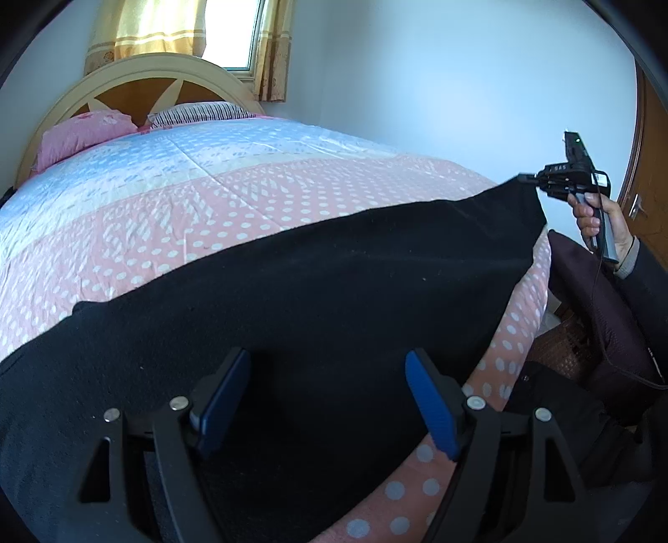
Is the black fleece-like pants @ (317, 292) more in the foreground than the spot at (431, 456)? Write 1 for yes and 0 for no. 0
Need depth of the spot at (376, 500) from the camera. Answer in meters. 0.082
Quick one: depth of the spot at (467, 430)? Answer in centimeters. 6.1
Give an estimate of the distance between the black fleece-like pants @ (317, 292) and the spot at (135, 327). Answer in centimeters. 11.1
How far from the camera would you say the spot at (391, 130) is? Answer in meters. 1.601
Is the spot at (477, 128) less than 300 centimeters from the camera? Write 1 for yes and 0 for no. 1
